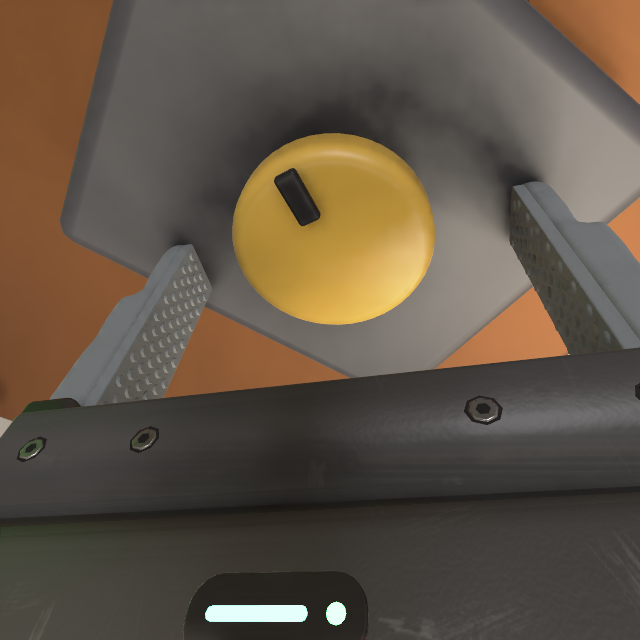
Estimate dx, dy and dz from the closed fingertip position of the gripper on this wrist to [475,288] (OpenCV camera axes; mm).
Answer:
(48, 15, 9)

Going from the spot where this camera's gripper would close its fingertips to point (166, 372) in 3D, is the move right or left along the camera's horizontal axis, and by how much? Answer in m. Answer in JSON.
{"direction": "left", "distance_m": 0.054}

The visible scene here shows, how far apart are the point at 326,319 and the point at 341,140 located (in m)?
0.052

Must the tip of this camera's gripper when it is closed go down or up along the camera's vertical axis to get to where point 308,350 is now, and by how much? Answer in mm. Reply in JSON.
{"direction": "down", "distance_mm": 40}

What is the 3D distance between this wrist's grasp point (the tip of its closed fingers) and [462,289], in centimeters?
4.7

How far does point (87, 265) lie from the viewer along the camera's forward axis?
0.224 meters

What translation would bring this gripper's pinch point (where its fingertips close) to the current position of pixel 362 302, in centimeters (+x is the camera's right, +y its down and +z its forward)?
(0.4, 2.1, -2.1)

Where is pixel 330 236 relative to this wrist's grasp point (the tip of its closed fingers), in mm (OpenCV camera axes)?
(-6, 5, -34)

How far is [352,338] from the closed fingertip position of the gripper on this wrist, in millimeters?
45

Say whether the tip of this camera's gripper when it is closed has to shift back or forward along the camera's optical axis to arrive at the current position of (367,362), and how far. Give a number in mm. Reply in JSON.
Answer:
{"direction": "forward", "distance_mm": 37}

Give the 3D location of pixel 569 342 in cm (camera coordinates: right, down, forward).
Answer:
(5.9, 0.5, 10.3)

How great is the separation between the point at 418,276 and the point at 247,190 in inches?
2.03

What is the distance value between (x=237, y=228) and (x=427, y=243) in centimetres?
5.1

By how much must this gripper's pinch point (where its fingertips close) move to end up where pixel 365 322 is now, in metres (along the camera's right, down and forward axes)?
(0.009, 0.028, 0.023)

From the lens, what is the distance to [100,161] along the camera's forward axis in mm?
139

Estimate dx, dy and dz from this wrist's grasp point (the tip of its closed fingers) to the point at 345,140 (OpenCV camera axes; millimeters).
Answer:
(-3, -16, -45)

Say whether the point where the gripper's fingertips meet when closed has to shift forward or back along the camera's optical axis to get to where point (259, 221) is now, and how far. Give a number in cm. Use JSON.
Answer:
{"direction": "back", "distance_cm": 3.6}

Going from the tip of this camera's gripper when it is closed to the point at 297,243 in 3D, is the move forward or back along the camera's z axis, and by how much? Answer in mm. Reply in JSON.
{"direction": "back", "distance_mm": 32}

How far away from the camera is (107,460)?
66 millimetres

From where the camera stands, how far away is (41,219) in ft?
0.686
